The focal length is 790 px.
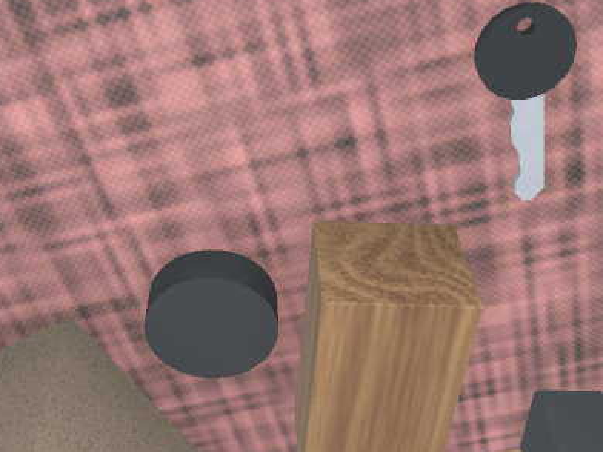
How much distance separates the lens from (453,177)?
0.661 feet

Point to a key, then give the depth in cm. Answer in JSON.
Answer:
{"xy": [526, 77], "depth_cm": 18.3}

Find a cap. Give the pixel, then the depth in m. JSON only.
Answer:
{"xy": [211, 314], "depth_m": 0.207}

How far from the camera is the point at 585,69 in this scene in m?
0.186

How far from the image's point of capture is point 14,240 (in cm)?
20.6

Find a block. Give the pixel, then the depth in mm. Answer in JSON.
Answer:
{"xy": [382, 357], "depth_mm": 189}

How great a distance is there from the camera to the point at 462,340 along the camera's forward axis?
188 millimetres

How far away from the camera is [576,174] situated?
0.203 metres
